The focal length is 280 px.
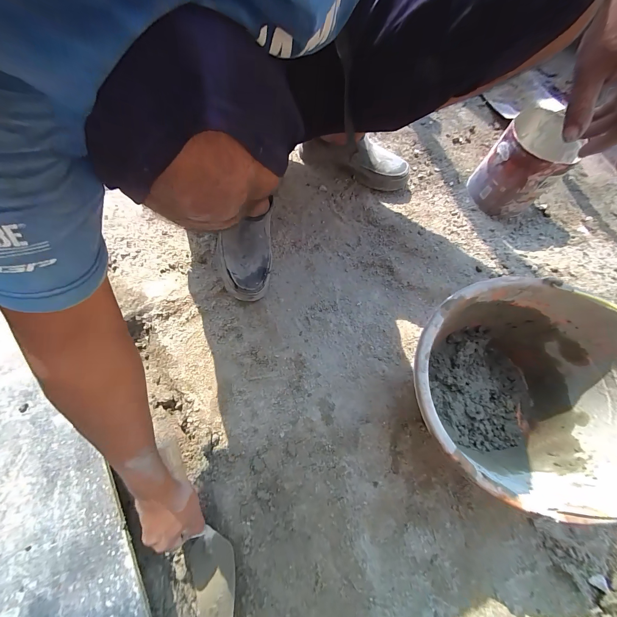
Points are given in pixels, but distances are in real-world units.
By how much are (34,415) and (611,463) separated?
2.603ft

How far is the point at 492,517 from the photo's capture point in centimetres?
45.9

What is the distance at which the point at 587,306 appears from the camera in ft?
1.195

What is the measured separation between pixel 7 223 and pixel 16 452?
0.433 m

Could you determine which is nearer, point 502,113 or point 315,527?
point 315,527

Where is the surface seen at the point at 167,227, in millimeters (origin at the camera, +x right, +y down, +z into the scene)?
(-295, -170, 594)

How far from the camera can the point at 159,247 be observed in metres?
0.585

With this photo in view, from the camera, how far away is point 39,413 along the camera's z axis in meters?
0.439

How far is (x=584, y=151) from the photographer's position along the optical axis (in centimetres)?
33.3

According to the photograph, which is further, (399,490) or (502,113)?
(502,113)

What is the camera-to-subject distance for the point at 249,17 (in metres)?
0.194

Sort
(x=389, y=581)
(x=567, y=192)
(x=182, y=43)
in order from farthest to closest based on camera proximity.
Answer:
(x=567, y=192)
(x=389, y=581)
(x=182, y=43)

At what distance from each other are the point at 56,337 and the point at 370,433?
45.6 cm

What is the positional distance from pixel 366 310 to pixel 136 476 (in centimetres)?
45.1

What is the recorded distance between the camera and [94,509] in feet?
1.313

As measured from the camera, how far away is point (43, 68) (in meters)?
0.136

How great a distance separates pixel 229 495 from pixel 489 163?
847 millimetres

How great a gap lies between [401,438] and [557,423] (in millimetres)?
236

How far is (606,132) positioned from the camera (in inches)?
12.13

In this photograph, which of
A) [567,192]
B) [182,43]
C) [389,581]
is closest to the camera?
[182,43]

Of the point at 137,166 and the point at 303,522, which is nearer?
the point at 137,166

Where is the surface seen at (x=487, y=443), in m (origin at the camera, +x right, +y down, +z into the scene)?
(0.297, 0.223, 0.471)

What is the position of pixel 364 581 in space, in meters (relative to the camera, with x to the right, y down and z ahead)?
(0.086, 0.420, 0.438)
